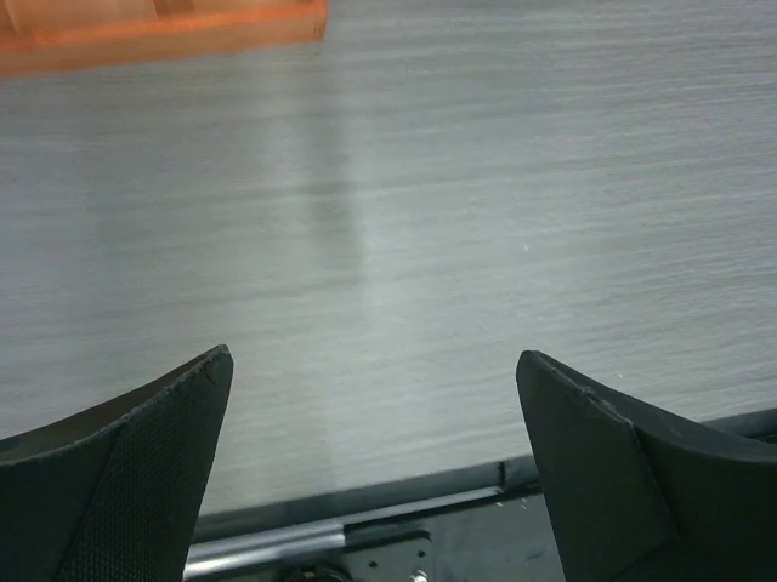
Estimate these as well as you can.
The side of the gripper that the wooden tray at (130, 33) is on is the left.
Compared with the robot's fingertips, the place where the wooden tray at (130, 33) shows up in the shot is higher.
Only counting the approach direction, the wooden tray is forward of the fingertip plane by 7.4 inches.
